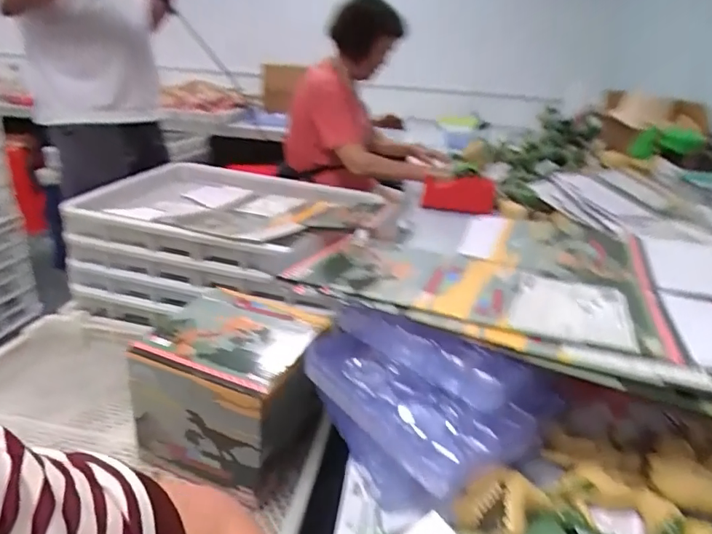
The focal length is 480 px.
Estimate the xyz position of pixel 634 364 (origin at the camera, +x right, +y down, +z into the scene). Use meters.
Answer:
(0.242, 0.085, 0.420)

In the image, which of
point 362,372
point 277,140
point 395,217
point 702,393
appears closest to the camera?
point 702,393

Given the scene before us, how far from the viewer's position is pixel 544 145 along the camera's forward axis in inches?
53.10

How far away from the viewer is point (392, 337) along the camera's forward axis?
0.524m

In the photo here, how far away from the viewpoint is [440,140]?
2.170m

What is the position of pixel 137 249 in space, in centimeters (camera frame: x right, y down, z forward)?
(-45.3, -3.5, 100.1)

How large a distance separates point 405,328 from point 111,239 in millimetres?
758

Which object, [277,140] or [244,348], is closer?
[244,348]

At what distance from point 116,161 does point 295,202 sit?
0.539 meters

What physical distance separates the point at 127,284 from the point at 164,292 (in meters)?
0.084

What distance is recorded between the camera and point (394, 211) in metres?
1.189

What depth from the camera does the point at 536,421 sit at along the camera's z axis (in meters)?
0.467

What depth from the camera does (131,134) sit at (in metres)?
1.445

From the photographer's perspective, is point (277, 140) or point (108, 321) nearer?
point (108, 321)

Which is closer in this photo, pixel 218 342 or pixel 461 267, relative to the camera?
pixel 461 267

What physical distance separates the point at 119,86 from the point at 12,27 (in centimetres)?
56.4

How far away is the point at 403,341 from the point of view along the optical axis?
1.687 feet

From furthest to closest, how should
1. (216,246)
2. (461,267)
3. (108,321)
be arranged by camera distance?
1. (108,321)
2. (216,246)
3. (461,267)

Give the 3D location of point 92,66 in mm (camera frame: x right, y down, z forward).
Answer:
(-667, -507, 1221)

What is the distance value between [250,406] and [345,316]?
0.188 m

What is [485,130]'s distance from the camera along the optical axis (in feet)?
7.296

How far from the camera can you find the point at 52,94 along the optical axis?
4.045 ft

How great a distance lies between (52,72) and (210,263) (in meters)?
0.705
